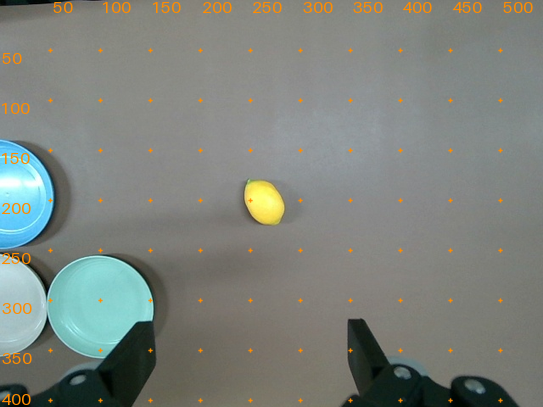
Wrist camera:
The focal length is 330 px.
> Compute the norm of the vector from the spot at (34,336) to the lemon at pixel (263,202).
about 506 millimetres
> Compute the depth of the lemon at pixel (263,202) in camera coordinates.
about 559 millimetres
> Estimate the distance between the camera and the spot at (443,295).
about 624 millimetres
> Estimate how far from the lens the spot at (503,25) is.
about 572 millimetres
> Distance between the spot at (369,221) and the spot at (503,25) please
about 416 millimetres
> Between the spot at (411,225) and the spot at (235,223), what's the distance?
about 327 millimetres
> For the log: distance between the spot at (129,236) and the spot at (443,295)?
about 607 millimetres
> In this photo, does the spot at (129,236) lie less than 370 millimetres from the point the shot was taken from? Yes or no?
no
